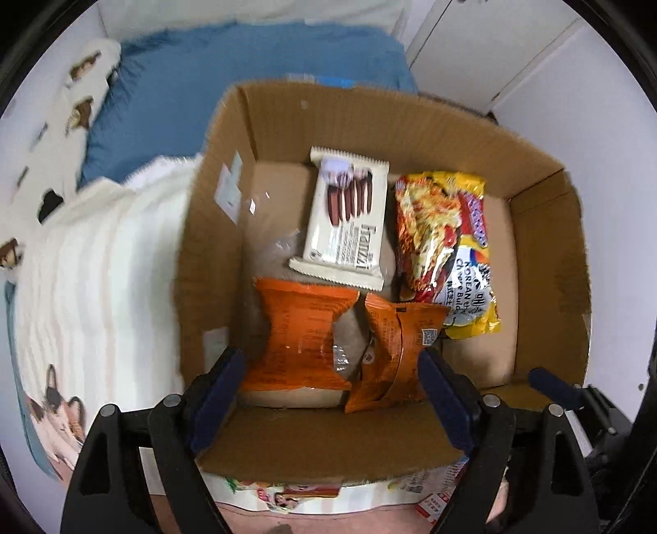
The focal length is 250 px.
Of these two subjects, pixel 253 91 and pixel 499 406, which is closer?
pixel 499 406

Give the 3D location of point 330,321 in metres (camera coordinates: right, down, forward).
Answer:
(0.002, 0.032, 0.189)

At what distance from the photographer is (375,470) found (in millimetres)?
107

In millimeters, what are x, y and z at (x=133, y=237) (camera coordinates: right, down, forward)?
(-182, -39, 183)

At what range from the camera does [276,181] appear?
219 mm

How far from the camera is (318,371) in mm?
178

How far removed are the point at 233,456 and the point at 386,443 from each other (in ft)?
0.31

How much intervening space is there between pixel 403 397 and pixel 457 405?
0.13m

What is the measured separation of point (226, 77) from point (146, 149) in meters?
0.34

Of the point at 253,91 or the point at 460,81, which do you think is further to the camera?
the point at 460,81

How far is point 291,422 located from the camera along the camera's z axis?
16.7 cm

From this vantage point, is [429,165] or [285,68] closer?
[429,165]

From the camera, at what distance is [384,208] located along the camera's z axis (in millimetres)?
200

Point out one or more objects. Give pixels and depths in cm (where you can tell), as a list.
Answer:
- yellow noodle pack (447,250): 19.4 cm
- white cookie pack (346,218): 19.3 cm
- open cardboard box (546,263): 19.1 cm
- white blanket (102,267)
- blue sheet (230,82)

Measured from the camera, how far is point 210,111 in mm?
539

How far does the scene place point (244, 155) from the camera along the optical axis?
0.594ft

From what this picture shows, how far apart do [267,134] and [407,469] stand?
250mm

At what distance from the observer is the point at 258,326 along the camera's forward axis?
0.20 m
